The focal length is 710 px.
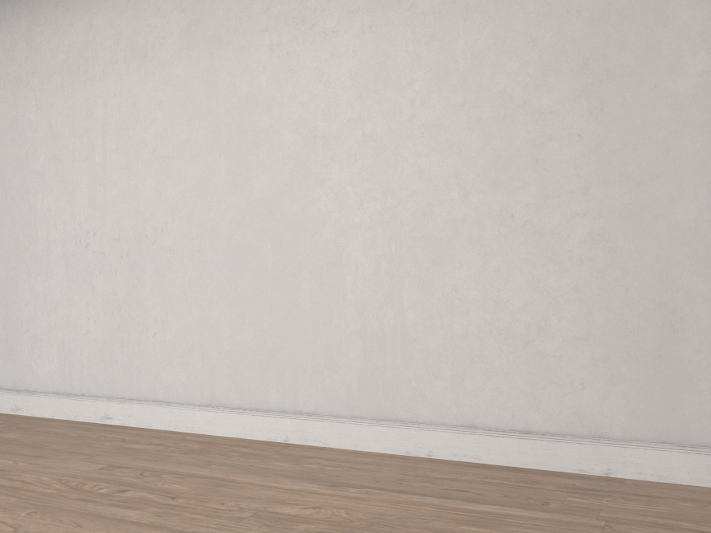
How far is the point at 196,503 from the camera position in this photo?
2.31 m

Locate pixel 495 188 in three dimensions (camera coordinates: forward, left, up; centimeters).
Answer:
(287, -56, 31)

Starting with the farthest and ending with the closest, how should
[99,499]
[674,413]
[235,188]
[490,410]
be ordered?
1. [235,188]
2. [490,410]
3. [674,413]
4. [99,499]

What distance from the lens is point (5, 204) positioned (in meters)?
4.13

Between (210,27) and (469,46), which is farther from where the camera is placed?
(210,27)

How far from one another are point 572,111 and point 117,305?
2453 mm

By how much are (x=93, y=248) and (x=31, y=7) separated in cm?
148

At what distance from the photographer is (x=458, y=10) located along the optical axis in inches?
116

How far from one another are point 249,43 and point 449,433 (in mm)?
2031

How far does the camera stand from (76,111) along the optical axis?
153 inches

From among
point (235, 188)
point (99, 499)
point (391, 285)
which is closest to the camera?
point (99, 499)

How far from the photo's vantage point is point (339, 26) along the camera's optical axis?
319 cm

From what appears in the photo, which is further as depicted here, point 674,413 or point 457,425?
point 457,425

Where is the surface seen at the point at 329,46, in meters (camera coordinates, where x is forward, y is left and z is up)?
(3.21, 0.12, 0.99)

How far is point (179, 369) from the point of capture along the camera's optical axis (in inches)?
139

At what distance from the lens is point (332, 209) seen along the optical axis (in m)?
3.19

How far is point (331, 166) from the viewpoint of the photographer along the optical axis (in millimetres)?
3194

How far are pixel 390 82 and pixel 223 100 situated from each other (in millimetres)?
881

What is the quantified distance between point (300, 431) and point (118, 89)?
2.05 m

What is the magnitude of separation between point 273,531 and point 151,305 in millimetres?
1882

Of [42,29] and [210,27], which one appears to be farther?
[42,29]

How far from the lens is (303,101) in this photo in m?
3.27

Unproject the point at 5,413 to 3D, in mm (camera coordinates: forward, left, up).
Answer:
(4057, 2041, -854)
